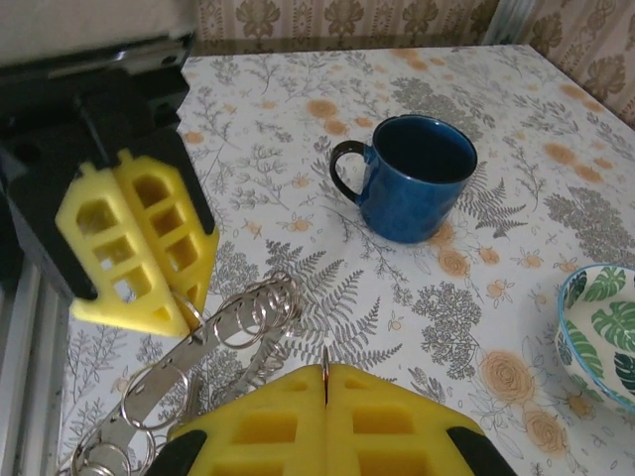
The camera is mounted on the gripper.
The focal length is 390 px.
How far should the end effector advance along its axis to be level with the dark blue ceramic mug? Reply in plain English. Answer: 21.9 centimetres in the pointing direction.
Does the dark blue ceramic mug lie on the left-hand or right-hand side of the gripper? Reply in plain English. Answer: That's right.
